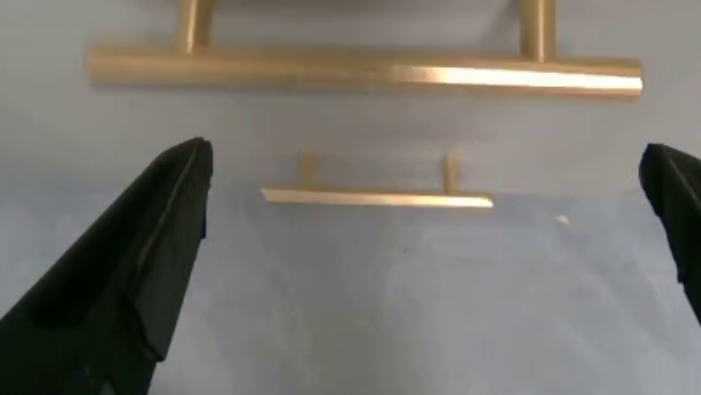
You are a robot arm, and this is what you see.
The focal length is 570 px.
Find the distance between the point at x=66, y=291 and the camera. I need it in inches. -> Around 3.6 inches.
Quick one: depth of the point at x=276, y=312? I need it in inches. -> 21.6 inches or so.
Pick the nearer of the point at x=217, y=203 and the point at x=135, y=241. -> The point at x=135, y=241, by the look of it.
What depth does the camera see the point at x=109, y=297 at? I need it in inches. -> Looks like 3.6 inches.
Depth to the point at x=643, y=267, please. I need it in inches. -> The camera is 20.7 inches from the point at x=643, y=267.
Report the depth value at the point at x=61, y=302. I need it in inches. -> Roughly 3.6 inches from the viewpoint.
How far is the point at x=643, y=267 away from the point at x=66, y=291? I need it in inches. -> Best guess: 21.5 inches.
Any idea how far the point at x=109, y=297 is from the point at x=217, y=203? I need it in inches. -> They're about 19.0 inches apart.
